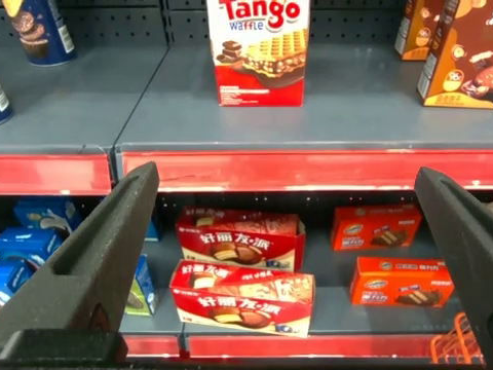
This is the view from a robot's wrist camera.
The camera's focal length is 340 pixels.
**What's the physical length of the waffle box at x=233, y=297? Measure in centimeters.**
Best guess, 24.1 centimeters.

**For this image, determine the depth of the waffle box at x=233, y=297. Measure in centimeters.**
56.1 centimeters.

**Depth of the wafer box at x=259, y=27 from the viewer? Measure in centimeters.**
Around 36.6 centimeters.

